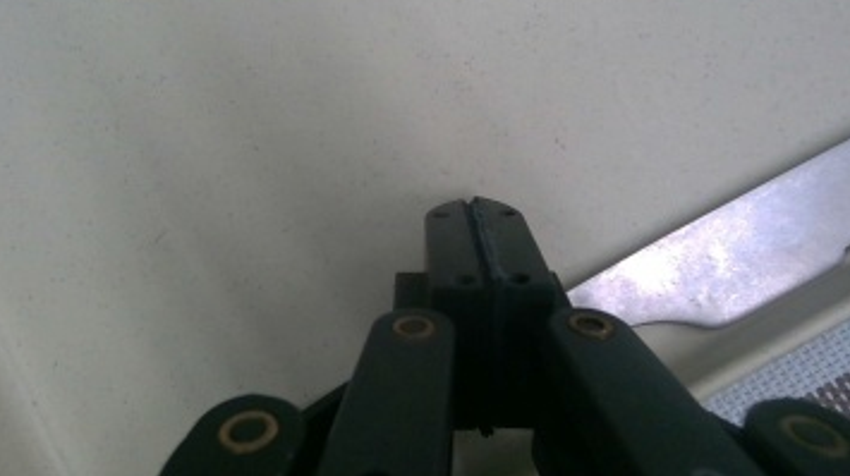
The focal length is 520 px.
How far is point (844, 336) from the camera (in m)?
0.100
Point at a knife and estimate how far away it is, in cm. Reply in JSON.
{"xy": [774, 238], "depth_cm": 10.0}
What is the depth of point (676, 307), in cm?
10.3
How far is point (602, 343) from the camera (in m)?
0.068
